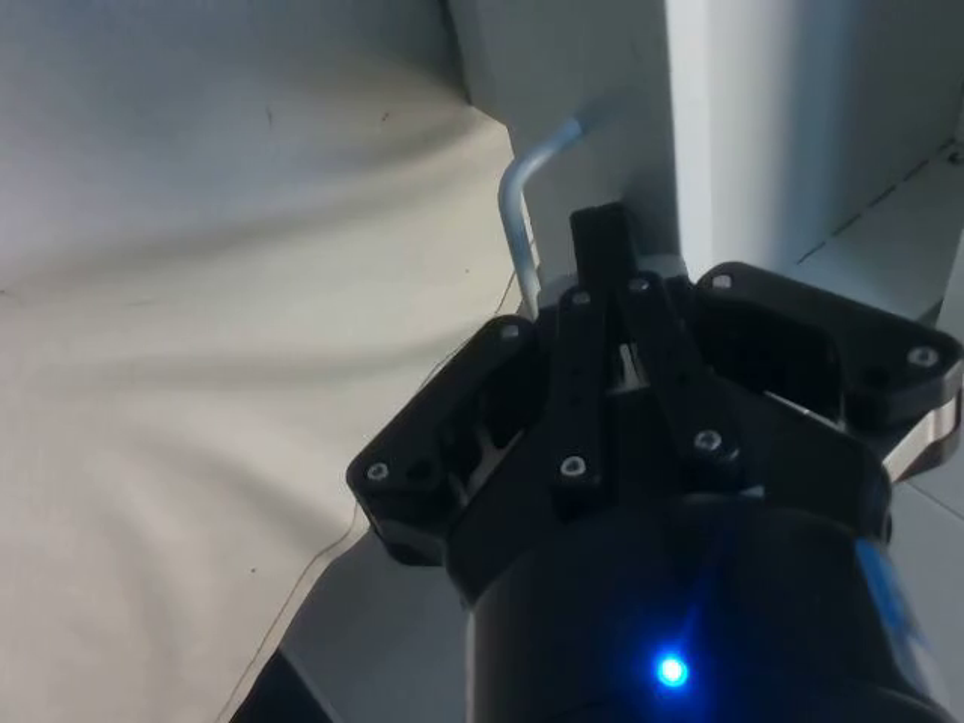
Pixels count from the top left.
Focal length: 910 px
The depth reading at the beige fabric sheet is 53.1 cm.
